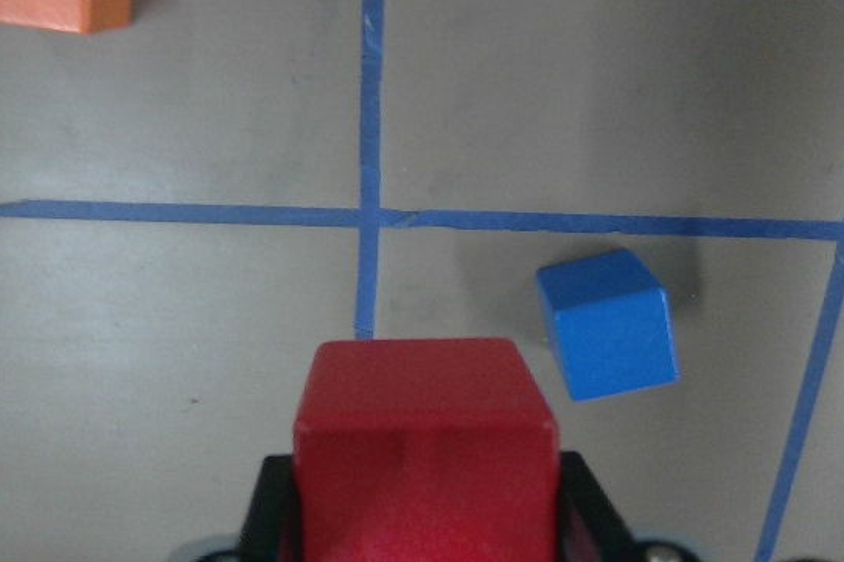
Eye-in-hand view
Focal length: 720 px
With sorted(objs, key=lambda o: -o.x), would the blue block at (x=606, y=319) appear after or before a detection at the image's centre column? before
Counting the blue block at (x=606, y=319) and the red block at (x=428, y=466), how many lie further right in the image than the red block at (x=428, y=466): one or none? one
Is `depth(the blue block at (x=606, y=319)) - depth(the red block at (x=428, y=466))` positive or negative? positive
